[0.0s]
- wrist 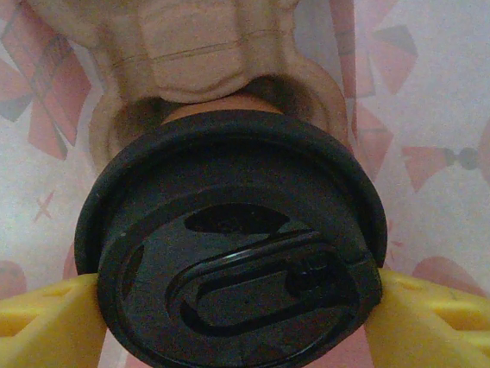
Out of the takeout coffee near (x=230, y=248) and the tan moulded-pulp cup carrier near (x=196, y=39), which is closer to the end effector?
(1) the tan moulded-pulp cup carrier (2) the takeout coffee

(2)

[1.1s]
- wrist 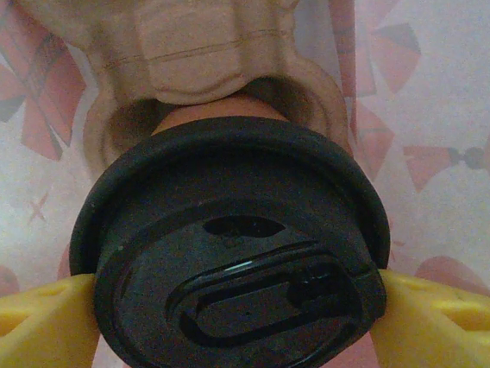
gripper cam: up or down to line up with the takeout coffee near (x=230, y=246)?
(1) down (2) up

(2)

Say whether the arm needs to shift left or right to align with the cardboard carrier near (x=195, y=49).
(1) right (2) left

(2)

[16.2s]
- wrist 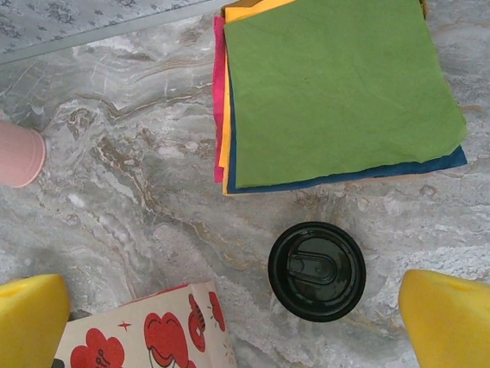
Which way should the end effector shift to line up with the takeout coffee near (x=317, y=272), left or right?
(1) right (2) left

(1)

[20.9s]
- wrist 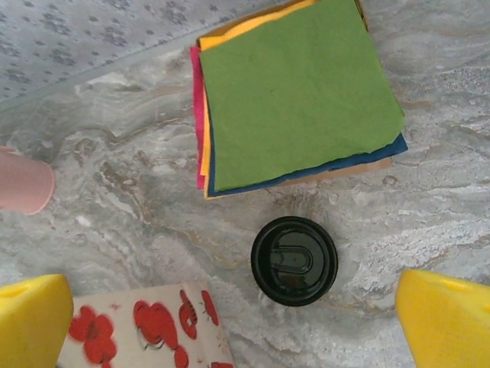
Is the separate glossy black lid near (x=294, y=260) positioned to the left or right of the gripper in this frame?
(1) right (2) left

(1)

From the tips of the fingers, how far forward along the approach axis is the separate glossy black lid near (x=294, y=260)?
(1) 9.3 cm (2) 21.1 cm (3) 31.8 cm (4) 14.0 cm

(2)

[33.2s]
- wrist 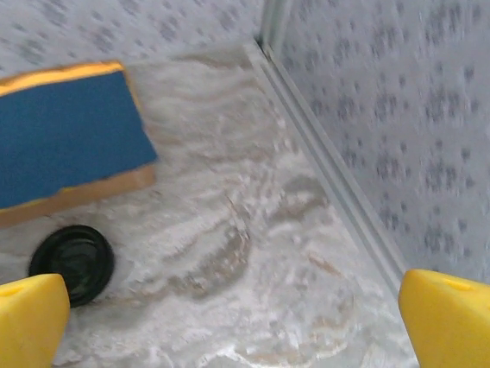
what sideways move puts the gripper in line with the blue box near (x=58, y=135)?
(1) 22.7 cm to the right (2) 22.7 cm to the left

(2)

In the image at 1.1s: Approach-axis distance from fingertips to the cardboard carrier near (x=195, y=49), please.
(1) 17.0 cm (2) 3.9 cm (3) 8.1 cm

(2)

